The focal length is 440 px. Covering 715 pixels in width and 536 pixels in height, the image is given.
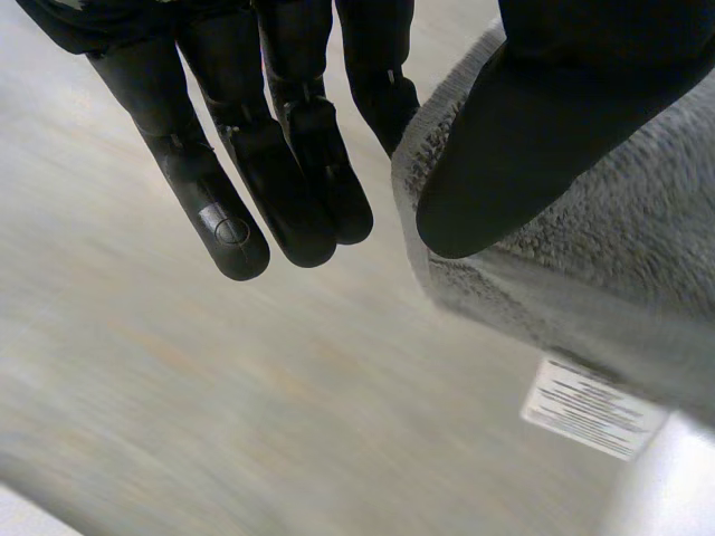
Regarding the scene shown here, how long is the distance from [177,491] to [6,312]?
32.3cm

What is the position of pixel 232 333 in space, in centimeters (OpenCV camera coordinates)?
(-16.1, 7.9, 56.2)

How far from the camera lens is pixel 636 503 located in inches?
20.57

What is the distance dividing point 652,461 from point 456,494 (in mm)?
246

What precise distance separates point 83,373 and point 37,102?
39.7cm

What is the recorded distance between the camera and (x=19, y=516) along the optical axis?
0.51 m

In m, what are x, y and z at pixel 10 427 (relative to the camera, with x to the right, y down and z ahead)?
(-0.428, 0.191, 0.535)

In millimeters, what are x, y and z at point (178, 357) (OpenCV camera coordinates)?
(-229, 109, 554)

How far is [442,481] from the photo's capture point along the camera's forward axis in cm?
52.7

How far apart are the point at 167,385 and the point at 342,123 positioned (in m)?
0.42

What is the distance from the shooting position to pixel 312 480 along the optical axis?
526 millimetres

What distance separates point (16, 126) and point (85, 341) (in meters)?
0.33

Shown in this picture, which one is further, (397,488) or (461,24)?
(461,24)

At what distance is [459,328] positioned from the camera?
0.57 metres

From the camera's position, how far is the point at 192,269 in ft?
1.90

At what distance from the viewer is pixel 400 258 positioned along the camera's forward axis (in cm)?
58.6

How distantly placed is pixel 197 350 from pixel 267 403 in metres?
0.11

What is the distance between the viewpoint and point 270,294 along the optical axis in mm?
574

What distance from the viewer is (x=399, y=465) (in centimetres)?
53.1
